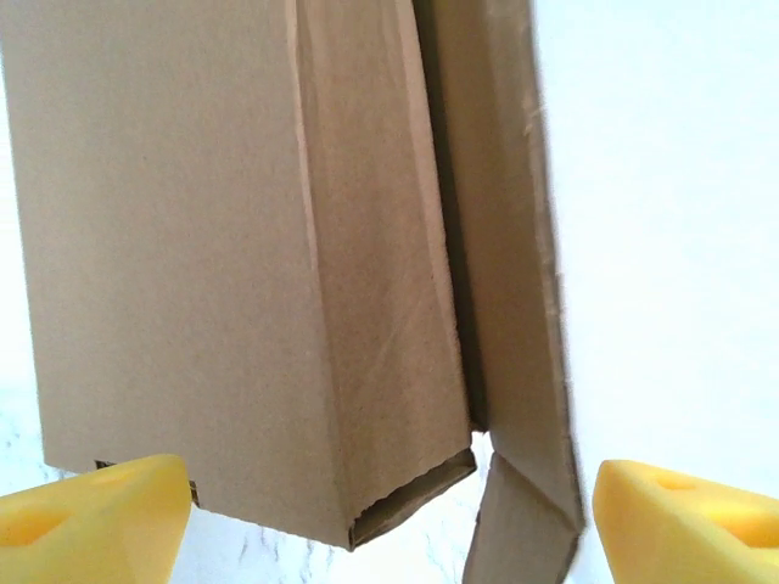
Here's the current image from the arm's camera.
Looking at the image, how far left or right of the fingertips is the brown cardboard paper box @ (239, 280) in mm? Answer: Estimate: 33 mm left.
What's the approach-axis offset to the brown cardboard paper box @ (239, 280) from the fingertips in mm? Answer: 25 mm more.
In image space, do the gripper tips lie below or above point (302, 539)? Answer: In the picture, the gripper tips are above point (302, 539).
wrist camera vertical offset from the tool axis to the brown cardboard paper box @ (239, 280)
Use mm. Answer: Looks like 32 mm up.
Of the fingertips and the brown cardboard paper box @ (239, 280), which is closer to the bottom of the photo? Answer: The fingertips are closer to the bottom edge than the brown cardboard paper box @ (239, 280).
